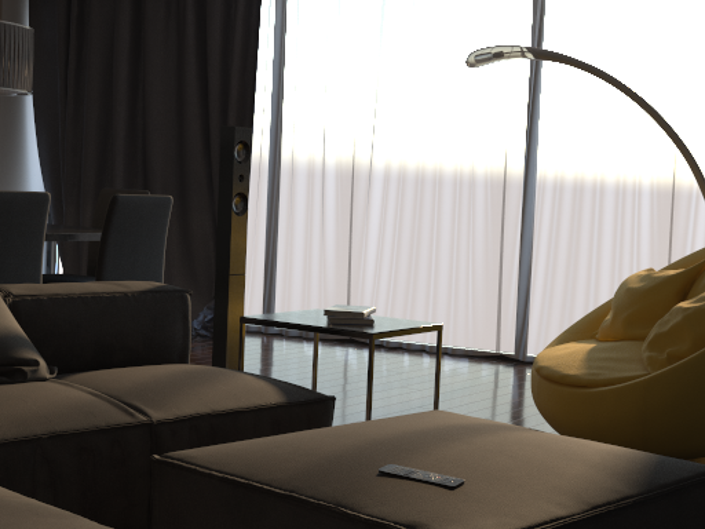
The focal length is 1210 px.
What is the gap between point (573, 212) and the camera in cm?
732

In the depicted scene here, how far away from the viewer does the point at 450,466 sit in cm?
284

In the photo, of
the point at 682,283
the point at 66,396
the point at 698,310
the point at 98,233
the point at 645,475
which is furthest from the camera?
the point at 98,233

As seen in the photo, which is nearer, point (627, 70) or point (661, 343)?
point (661, 343)

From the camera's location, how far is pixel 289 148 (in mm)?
8383

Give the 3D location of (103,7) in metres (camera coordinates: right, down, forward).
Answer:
(-1.70, -1.79, 8.85)

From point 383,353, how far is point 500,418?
2.12 meters

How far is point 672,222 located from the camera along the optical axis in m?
6.97

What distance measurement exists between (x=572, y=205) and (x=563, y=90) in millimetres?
716

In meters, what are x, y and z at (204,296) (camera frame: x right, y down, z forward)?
(-0.99, 0.22, 8.59)

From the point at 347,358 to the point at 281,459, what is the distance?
450 centimetres

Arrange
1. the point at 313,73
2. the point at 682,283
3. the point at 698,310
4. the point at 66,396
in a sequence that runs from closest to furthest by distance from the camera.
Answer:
the point at 66,396 < the point at 698,310 < the point at 682,283 < the point at 313,73

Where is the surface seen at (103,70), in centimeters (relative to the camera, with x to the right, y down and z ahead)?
(-170, -135, 886)

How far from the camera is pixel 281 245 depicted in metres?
8.42

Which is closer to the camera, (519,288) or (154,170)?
(519,288)

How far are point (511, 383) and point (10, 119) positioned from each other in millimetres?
4418

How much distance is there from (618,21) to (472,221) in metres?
1.53

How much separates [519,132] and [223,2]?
2.26 metres

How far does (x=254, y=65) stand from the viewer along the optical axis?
832 cm

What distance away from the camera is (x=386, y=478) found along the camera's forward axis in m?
2.77

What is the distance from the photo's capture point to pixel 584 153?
7233mm

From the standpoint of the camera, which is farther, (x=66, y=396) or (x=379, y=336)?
(x=379, y=336)

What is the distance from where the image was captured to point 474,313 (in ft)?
25.1
